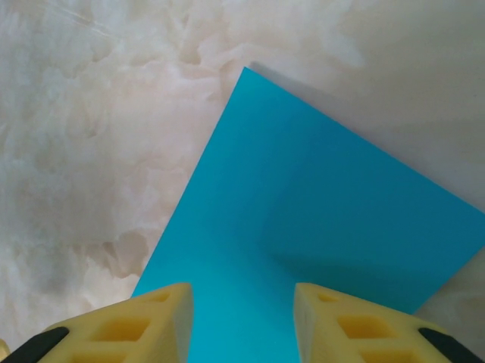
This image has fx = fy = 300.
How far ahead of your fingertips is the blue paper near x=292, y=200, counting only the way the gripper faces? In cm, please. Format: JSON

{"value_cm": 2.7}

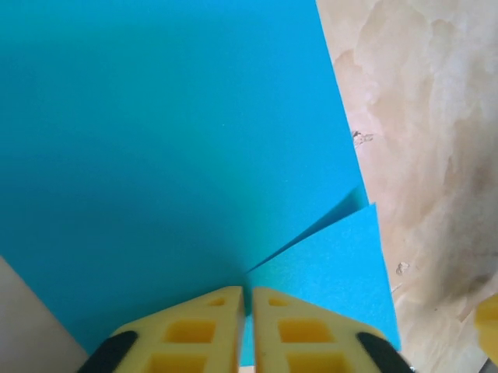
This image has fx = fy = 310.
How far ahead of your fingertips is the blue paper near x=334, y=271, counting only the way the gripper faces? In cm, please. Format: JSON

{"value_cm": 2.3}

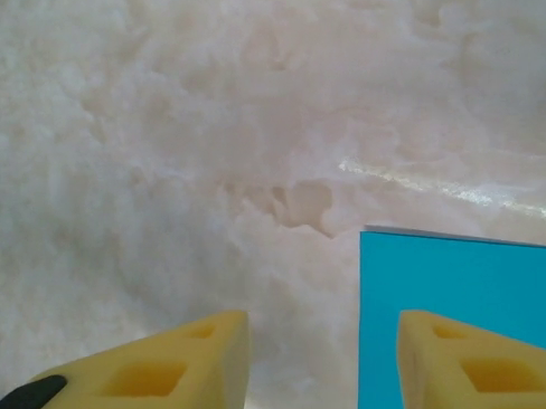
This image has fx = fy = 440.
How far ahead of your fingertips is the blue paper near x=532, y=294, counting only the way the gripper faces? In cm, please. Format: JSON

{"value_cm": 6.0}

